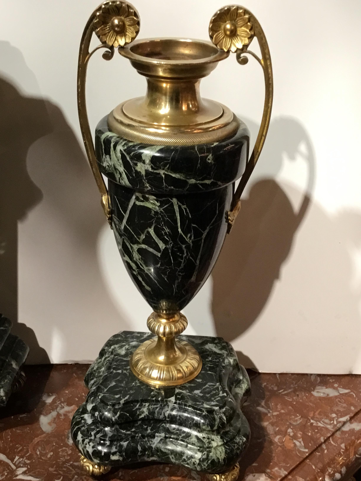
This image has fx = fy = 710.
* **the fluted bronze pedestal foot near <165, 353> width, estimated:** 5.9 cm
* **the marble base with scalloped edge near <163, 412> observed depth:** 60.7 cm
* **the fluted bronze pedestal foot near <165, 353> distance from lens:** 64.5 cm
